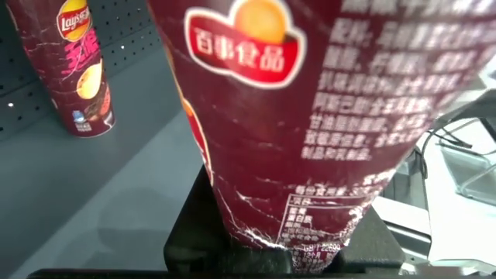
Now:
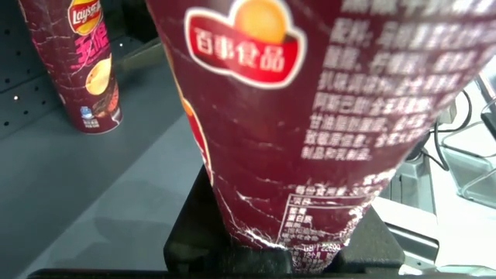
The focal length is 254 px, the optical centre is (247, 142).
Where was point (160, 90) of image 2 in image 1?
[154, 94]
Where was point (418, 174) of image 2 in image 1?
[411, 171]
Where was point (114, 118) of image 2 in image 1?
[106, 122]
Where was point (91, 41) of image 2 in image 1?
[81, 47]
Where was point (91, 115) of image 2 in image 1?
[83, 119]
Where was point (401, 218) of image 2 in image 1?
[393, 214]
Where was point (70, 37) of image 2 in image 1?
[59, 43]
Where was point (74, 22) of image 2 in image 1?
[63, 28]
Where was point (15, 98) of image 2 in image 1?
[10, 104]
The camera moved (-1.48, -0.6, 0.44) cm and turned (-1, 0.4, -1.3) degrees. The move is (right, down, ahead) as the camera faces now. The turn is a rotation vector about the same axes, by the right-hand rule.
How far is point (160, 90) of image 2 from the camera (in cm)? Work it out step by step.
Same point in image 1: (154, 94)
Lens distortion: small
With the camera's turn undone = (154, 94) rotated by (1, -0.4, 1.3) degrees = (153, 87)
Shift in x = 153 − 160 = -7 px, too small to triangulate
Depth ≈ 43.4 cm
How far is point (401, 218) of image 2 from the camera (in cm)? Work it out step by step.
Same point in image 1: (393, 214)
Lens distortion: small
With the camera's turn undone = (393, 214) rotated by (1, -0.4, 1.3) degrees = (388, 212)
Shift in x = 388 − 401 = -13 px
Pixels from centre = 388 − 247 = 141 px
Depth = (focal length × move right − pixels from centre × move ahead) ÷ shift = (254 × (-1.48) − 141 × 0.44) ÷ (-13) = (-375.92 − 62.04) ÷ (-13) = -437.96 ÷ (-13) = 33.7 cm
